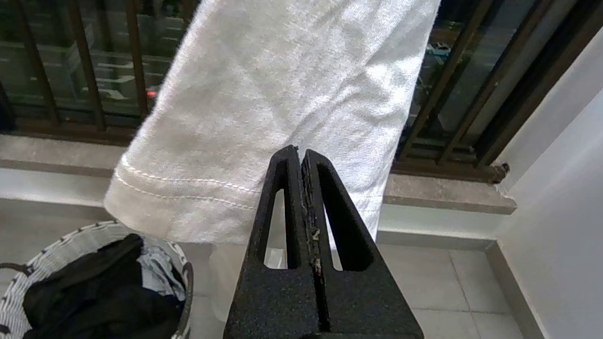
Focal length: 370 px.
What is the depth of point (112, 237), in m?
0.856
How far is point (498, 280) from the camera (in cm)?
122.1
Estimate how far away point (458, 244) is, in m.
1.280
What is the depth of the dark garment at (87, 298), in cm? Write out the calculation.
Real size ≈ 30.0 cm
Opposite edges: (24, 298), (176, 298)
Size in pixels = 176 − 24 = 152 px
Distance from the camera = focal length × real size ÷ size in pixels = 370 × 30.0 ÷ 152 = 73.0 cm
